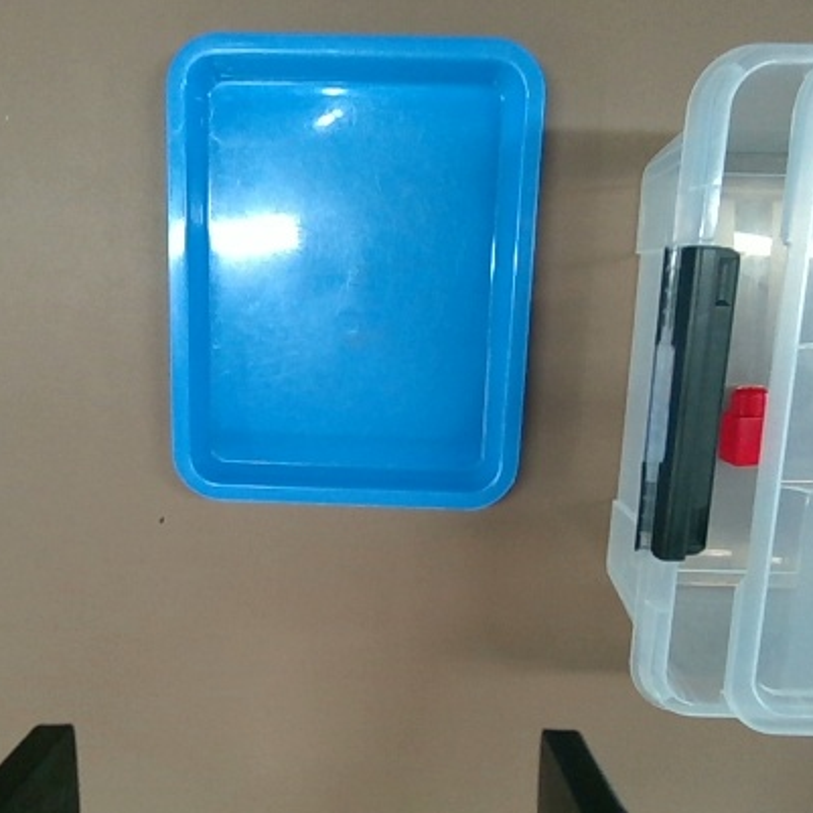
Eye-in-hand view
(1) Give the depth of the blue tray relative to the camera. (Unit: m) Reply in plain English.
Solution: The depth is 0.578 metres.
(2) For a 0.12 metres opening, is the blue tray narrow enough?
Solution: No
